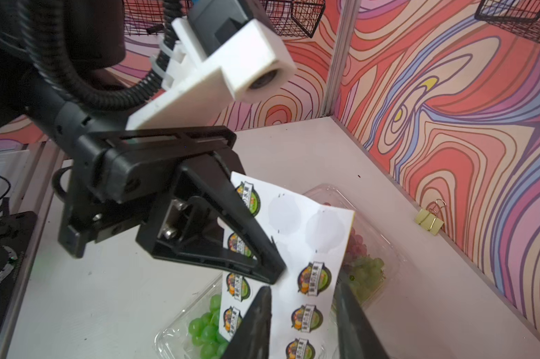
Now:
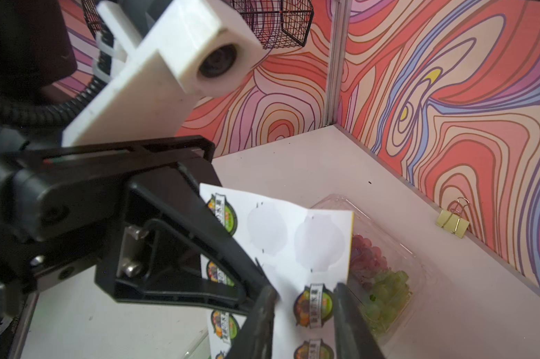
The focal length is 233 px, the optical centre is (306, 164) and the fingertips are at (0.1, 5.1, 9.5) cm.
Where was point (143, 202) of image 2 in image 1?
[188, 182]
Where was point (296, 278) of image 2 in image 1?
[303, 255]
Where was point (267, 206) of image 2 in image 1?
[288, 197]
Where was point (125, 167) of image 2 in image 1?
[179, 152]
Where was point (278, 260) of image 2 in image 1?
[290, 240]
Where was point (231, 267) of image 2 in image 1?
[251, 241]
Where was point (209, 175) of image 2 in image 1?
[236, 164]
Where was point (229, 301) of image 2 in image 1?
[245, 267]
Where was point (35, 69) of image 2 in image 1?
[98, 57]
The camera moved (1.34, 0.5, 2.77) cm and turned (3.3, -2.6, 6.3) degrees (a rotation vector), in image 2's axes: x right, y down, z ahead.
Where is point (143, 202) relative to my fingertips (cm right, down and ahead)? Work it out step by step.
In image 1: (188, 182)
Lens distortion: small
With the camera's turn undone = (188, 182) rotated by (-3.3, 2.6, -6.3) degrees = (203, 207)
Parallax in x = 203 - 143 = 60 px
Pixels from centre = 203 - 306 = -103 px
Depth = (focal length × move right - pixels from centre × move ahead) / parallax = (233 × 1.34 - (-103) × 2.77) / 60 = (312.22 - (-285.31)) / 60 = 597.53 / 60 = 10.0 cm
Right of the camera = (x - centre x) × depth / focal length = (143 - 306) × 10.0 / 233 = -7.0 cm
Down from the camera = (y - centre y) × depth / focal length = (202 - 164) × 10.0 / 233 = 1.6 cm
Offset = (right, down, depth) - fingertips = (-7.0, 1.6, 10.0) - (0.1, 5.1, 9.5) = (-7.1, -3.5, 0.5) cm
Is that point where the fingertips would close? no
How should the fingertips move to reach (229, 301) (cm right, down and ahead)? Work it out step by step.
In image 1: (245, 267)
Lens distortion: small
With the camera's turn undone = (245, 267) rotated by (-3.3, 2.6, -6.3) degrees = (267, 288)
Parallax in x = 267 - 229 = 38 px
Pixels from centre = 267 - 306 = -39 px
Depth = (focal length × move right - pixels from centre × move ahead) / parallax = (233 × 1.34 - (-39) × 2.77) / 38 = (312.22 - (-108.03)) / 38 = 420.25 / 38 = 11.1 cm
Right of the camera ≈ -3.7 cm
Down from the camera ≈ 6.1 cm
Offset = (right, down, depth) - fingertips = (-3.7, 6.1, 11.1) - (0.1, 5.1, 9.5) = (-3.8, 1.0, 1.6) cm
Is that point where the fingertips would close? maybe
